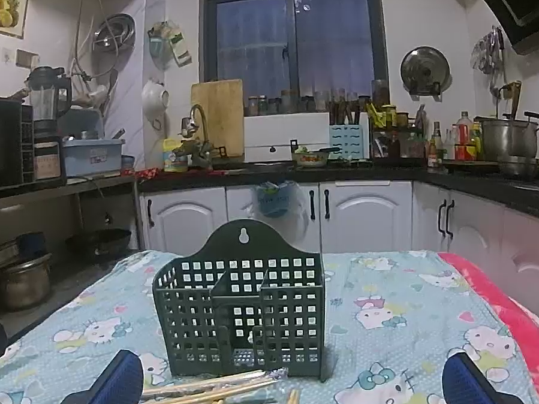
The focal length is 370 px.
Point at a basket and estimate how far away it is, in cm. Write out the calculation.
Position in the image: (238, 305)
Endpoints: (154, 296), (325, 299)
Size in pixels = sqrt((325 - 154)^2 + (299 - 296)^2) = 171 px
Real size ≈ 17.6 cm
Depth = focal length * real size / size in pixels = 370 * 17.6 / 171 = 38.1 cm
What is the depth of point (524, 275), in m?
0.640
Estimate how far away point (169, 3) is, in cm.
185.3
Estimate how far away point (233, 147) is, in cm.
205.1
